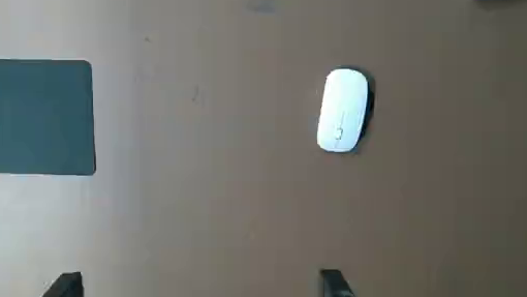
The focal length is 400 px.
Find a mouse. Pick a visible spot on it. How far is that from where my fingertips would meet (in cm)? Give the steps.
Where the fingertips would meet: at (204, 273), depth: about 15.6 cm
Mouse: at (343, 109), depth: about 52.7 cm
Forward = object depth - fingertip depth = 52.7 - 15.6 = 37.1 cm
Right of the fingertips: about 16.3 cm
Down from the fingertips: about -8.6 cm
Distance = sqrt(forward^2 + right^2 + down^2) = sqrt(37.1^2 + 16.3^2 + (-8.6)^2) = 41.4 cm
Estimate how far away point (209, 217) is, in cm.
58.3
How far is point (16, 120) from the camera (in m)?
0.569
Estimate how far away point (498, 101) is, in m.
0.539
